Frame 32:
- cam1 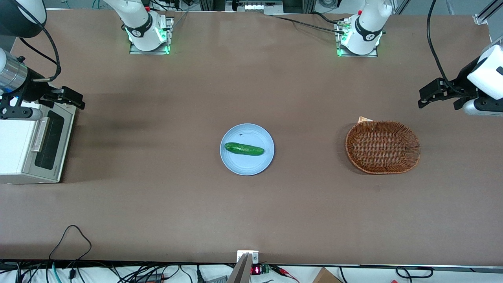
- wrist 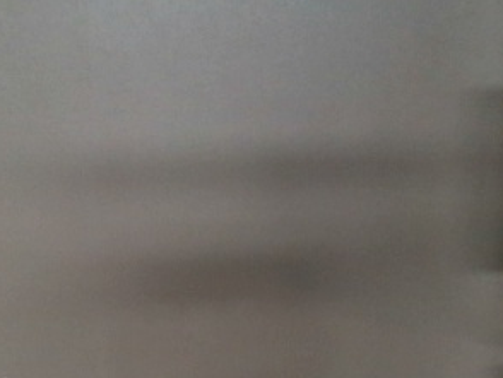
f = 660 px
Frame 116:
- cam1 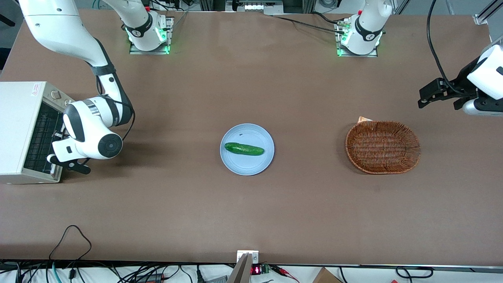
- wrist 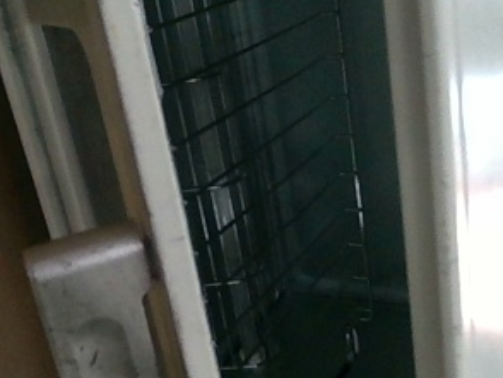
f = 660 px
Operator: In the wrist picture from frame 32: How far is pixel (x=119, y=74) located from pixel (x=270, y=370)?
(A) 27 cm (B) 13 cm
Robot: (A)
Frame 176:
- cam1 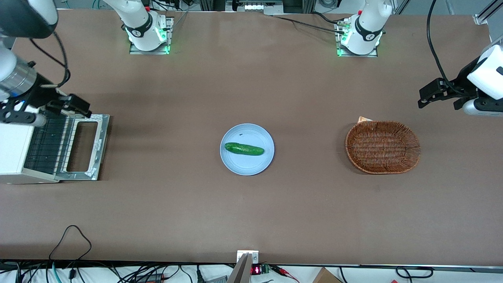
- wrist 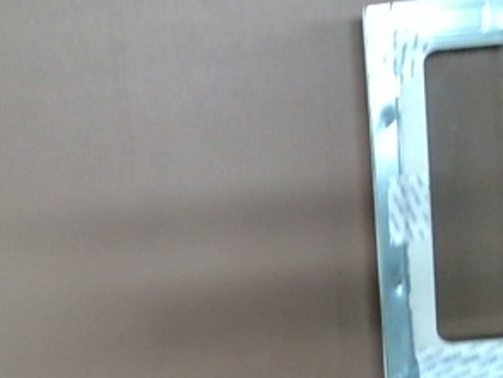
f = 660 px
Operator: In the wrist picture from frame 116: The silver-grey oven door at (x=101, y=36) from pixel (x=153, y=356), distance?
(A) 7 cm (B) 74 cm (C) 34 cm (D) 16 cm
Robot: (A)
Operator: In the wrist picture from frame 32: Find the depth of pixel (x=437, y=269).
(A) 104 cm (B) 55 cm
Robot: (B)
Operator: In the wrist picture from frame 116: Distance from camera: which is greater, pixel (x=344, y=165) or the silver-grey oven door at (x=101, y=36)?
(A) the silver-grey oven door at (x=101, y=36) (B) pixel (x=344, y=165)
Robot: (B)
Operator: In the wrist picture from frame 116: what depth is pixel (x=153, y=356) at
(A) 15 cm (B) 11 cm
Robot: (A)
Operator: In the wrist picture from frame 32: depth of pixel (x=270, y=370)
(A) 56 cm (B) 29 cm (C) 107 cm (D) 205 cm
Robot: (A)
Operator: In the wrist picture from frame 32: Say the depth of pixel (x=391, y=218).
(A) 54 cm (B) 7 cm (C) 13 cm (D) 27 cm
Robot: (A)
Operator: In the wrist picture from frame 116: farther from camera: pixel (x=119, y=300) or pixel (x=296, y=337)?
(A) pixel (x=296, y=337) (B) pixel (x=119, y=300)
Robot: (A)
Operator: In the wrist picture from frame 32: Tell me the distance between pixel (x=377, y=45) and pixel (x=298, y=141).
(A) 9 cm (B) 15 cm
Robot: (A)
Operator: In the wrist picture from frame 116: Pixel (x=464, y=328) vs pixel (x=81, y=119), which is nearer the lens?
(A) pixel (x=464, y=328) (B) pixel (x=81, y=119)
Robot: (A)
